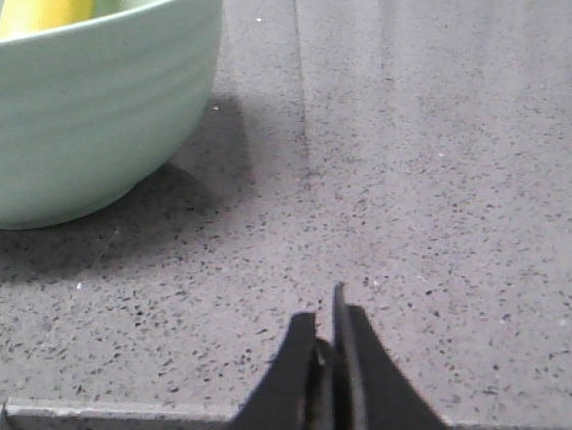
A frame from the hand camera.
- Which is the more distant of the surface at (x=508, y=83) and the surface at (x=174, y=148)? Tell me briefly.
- The more distant is the surface at (x=508, y=83).
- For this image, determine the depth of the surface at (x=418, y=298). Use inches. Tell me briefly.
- Depth: 8.7 inches.
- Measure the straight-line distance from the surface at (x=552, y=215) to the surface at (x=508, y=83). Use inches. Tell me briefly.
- My estimate is 6.1 inches.
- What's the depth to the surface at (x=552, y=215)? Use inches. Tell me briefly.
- I'd estimate 10.2 inches.
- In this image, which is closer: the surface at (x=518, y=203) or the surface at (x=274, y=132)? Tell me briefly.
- The surface at (x=518, y=203) is nearer.
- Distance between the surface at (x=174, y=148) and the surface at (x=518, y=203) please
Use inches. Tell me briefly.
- 6.2 inches or so.
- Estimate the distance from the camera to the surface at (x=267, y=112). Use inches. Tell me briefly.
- About 14.8 inches from the camera.
